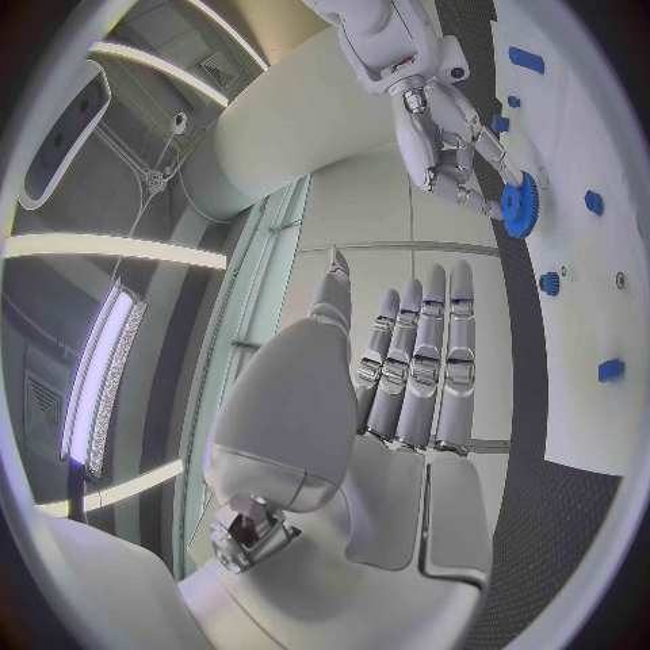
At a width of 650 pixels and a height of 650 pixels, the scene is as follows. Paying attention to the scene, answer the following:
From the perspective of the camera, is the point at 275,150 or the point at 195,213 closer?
the point at 275,150

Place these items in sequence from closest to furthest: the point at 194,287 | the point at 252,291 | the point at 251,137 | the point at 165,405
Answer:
the point at 251,137
the point at 165,405
the point at 194,287
the point at 252,291

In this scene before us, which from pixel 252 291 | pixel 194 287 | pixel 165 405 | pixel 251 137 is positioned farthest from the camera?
pixel 252 291

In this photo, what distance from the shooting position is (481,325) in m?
0.796

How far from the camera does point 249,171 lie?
1.217 m

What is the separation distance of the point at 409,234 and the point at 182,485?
2563mm

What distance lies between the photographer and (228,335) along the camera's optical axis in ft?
5.553

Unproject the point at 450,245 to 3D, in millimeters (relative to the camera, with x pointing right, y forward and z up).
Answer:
(747, 939, 410)

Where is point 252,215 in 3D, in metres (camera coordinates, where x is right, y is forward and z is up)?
(-0.793, 1.712, 0.958)

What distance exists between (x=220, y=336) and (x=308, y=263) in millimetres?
1039

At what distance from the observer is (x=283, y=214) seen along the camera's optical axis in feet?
6.675

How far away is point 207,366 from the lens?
1.492 metres

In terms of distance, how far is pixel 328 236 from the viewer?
1282 millimetres

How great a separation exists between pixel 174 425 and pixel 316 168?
215.0 centimetres

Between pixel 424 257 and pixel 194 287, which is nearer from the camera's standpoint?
pixel 424 257

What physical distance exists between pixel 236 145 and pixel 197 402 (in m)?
1.730

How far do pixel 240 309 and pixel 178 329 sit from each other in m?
0.656

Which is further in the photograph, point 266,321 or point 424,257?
point 266,321

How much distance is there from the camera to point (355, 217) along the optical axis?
1.233 m

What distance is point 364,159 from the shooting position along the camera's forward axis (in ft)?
4.441

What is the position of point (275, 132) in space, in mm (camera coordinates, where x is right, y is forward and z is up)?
(-364, 973, 1100)

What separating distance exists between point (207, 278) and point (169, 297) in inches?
16.28

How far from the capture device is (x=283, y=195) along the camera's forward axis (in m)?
2.080
